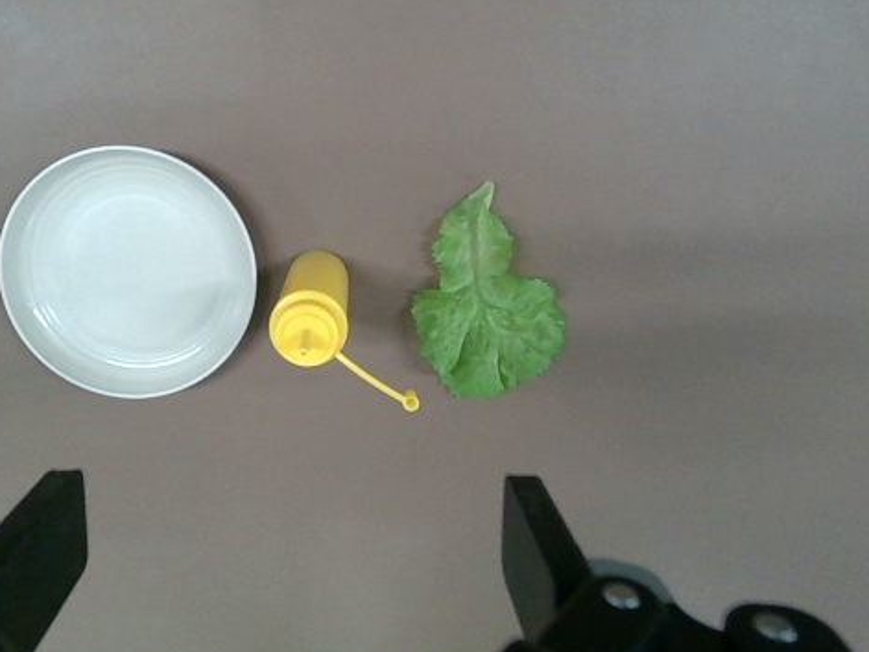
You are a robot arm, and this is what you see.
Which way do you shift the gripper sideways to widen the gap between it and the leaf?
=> left
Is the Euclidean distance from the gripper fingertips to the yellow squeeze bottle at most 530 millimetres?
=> yes
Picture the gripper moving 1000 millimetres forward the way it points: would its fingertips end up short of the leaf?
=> no
